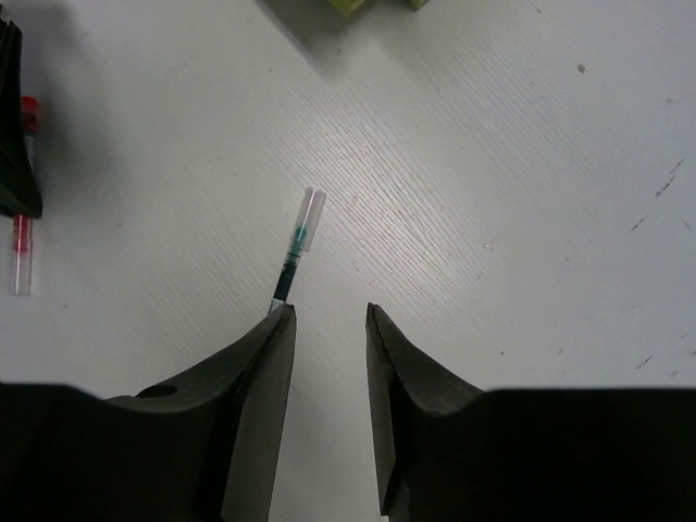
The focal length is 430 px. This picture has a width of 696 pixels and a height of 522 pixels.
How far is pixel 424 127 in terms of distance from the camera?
1.043ft

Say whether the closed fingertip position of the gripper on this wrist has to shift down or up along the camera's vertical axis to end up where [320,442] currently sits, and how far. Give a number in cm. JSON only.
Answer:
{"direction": "down", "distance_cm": 10.9}

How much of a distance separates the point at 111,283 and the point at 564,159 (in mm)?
349

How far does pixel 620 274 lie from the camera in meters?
0.32

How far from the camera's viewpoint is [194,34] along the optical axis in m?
0.32

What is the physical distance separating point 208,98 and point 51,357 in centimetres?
21.9

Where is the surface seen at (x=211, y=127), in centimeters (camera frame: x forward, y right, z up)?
(31.2, -10.1, 10.3)

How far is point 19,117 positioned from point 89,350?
0.533 ft

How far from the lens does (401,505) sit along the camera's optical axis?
0.08 metres

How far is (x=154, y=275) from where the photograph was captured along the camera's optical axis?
306 millimetres

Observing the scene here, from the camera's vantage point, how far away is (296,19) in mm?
318

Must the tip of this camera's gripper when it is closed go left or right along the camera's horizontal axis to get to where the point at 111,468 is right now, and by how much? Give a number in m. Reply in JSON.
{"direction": "left", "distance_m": 0.019}

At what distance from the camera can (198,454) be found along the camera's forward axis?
0.06 metres

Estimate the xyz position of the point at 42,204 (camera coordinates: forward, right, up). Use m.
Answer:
(0.306, -0.222, 0.045)

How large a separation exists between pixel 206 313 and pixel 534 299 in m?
0.24

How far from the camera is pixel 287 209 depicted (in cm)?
31.2

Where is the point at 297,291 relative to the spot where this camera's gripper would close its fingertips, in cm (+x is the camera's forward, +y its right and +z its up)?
(15.9, -3.0, -0.1)

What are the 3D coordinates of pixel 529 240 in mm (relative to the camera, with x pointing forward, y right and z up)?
(317, 135, 20)

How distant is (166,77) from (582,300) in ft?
1.15

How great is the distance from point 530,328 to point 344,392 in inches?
5.70

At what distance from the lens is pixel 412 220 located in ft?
1.03

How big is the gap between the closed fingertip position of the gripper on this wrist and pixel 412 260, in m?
0.17
